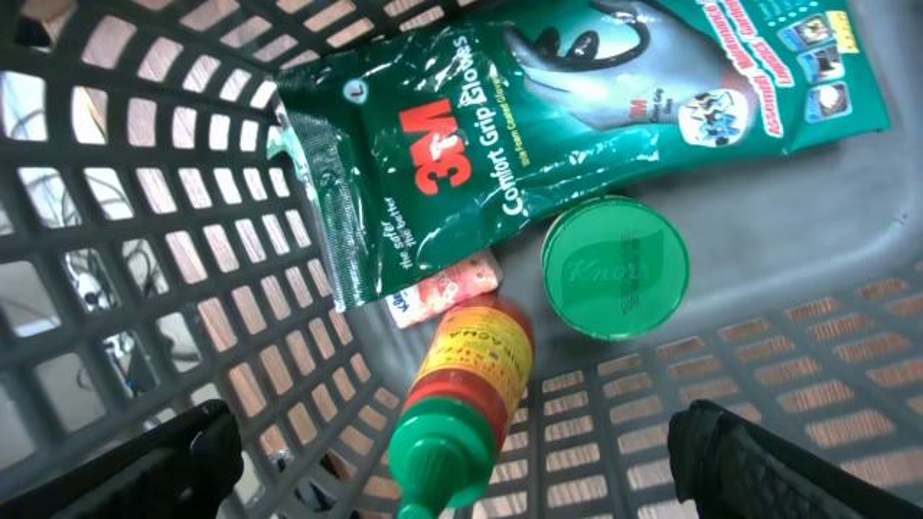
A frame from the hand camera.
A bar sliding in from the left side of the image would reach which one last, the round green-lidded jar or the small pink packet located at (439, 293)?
the round green-lidded jar

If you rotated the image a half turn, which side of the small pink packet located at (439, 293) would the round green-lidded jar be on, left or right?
left

